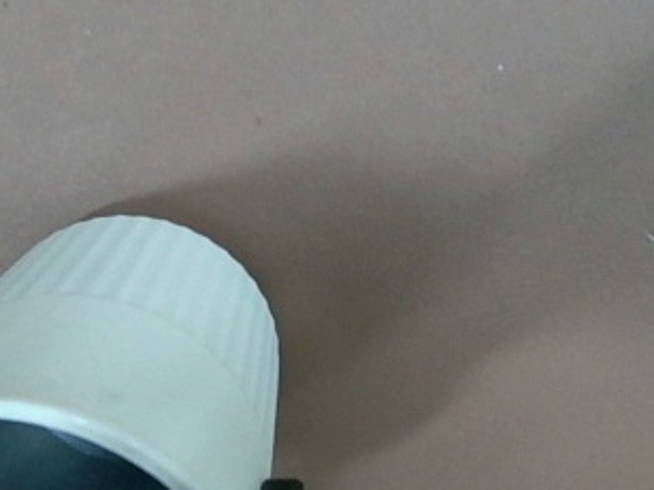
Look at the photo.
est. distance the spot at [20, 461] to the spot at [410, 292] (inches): 4.2
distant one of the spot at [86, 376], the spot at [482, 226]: spot at [482, 226]
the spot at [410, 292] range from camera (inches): 8.6
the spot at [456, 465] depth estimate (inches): 9.1
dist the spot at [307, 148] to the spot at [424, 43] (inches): 1.5
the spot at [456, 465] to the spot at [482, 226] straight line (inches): 2.7
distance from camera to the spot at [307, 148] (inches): 8.3
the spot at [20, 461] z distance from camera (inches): 8.0
